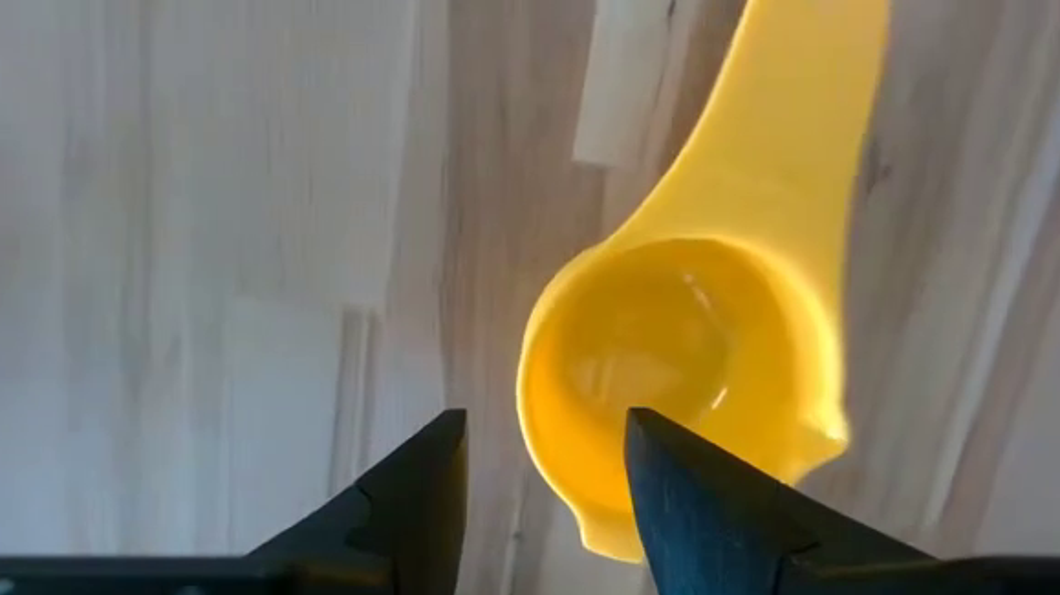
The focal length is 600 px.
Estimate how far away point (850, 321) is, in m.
0.168
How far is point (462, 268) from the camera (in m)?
0.162
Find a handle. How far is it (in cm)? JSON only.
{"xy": [758, 182], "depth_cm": 12.0}
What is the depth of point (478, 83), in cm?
15.1
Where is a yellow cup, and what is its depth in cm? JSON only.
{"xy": [685, 323], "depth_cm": 16.2}
